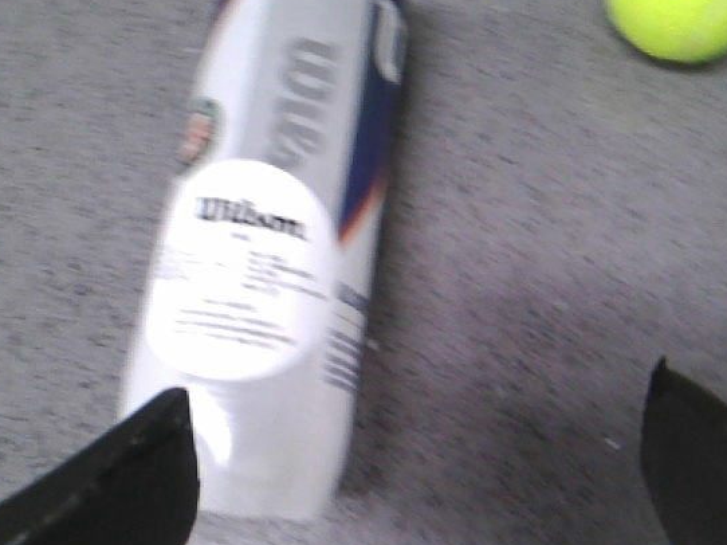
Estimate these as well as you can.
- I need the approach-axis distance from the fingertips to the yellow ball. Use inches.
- 7.3 in.
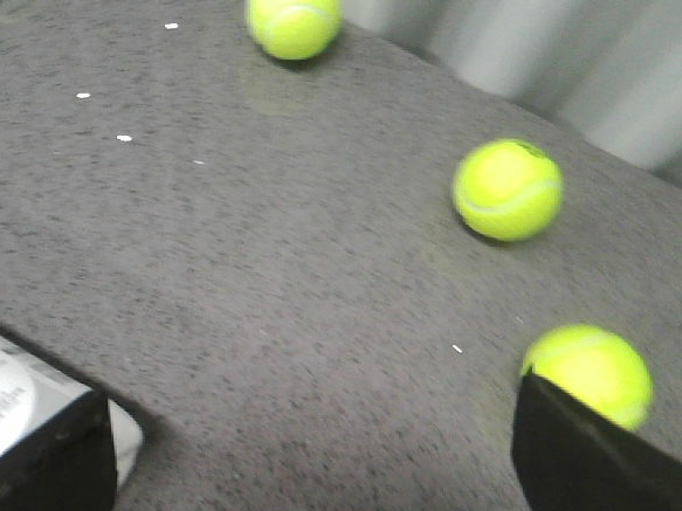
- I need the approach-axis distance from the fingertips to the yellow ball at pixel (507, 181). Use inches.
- 10.5 in.
